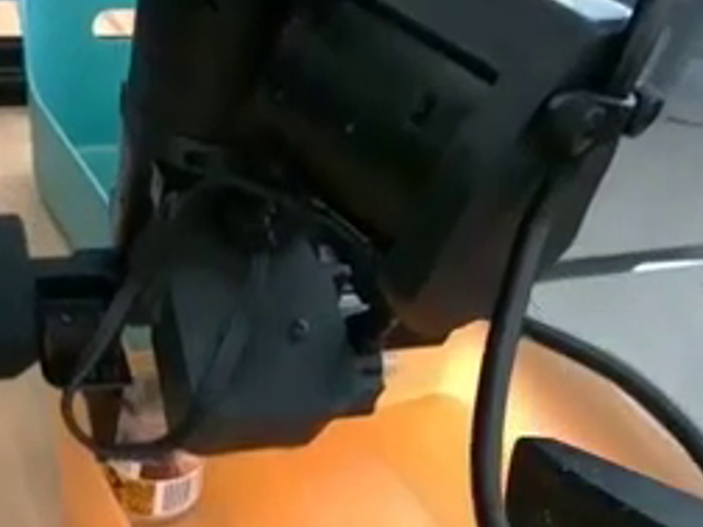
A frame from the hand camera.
what's the real distance pixel 701,32 to pixel 90,163
I need it in inches. Roughly is fine. Number only.
Answer:
128
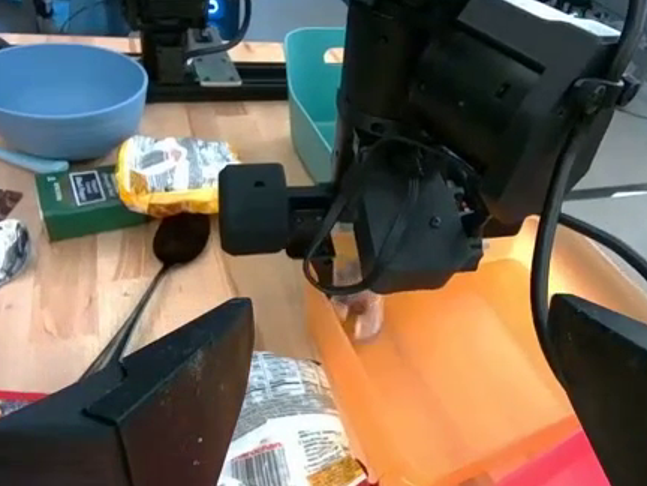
what's the real distance pixel 228,398 to pixel 408,15
I need it in inches. Roughly is fine. Number only.
Answer:
7
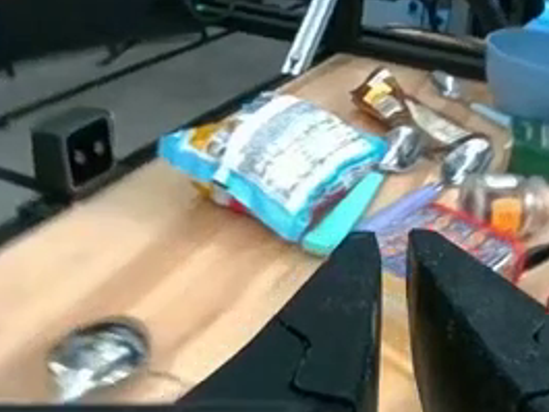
what's the real distance pixel 487,295 to pixel 518,121
I need it in inches. Roughly is fine. Number only.
Answer:
20
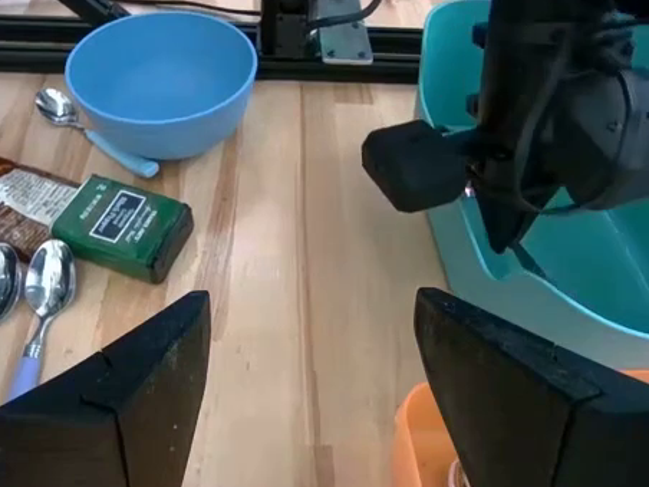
what's the real distance pixel 440,331 to pixel 587,76
I need it in inches. Roughly is fine. Number only.
Answer:
8
